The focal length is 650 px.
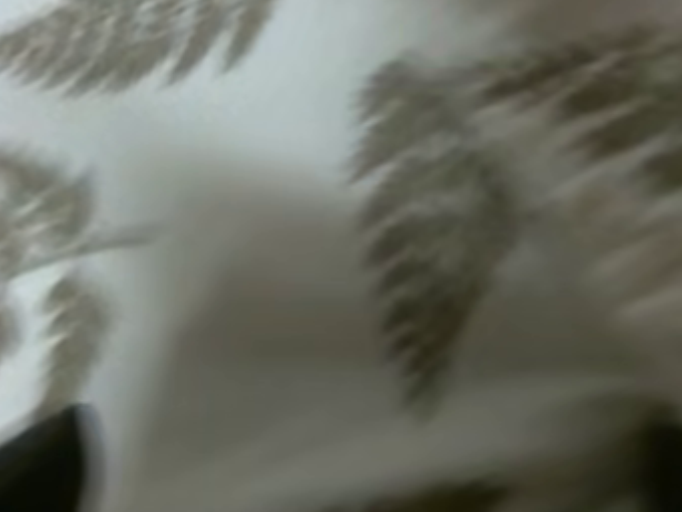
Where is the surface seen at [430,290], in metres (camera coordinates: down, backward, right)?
(0.006, -0.111, 0.015)

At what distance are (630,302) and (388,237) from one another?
1.63 inches

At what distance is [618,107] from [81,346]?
105mm

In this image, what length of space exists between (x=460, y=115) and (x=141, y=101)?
2.49 inches

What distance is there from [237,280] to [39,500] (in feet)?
0.153

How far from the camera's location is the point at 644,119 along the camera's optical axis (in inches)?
4.25

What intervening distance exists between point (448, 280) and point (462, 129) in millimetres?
27

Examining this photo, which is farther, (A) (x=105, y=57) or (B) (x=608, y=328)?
(A) (x=105, y=57)

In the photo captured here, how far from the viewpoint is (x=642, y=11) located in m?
0.112

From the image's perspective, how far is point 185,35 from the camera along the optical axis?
0.431ft

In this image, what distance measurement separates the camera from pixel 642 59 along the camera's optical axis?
110 mm

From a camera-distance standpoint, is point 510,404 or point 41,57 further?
point 41,57

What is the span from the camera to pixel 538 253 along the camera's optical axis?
0.354 ft

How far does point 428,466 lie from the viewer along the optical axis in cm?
10.5

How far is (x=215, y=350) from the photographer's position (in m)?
0.117

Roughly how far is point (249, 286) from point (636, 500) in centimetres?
7.2

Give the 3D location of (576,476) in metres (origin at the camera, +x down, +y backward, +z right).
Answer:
(0.034, -0.101, 0.037)

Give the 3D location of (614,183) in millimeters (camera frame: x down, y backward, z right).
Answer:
(-12, -107, 46)

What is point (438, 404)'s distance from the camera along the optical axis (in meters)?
0.108

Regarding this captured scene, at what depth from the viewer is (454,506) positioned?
0.103m
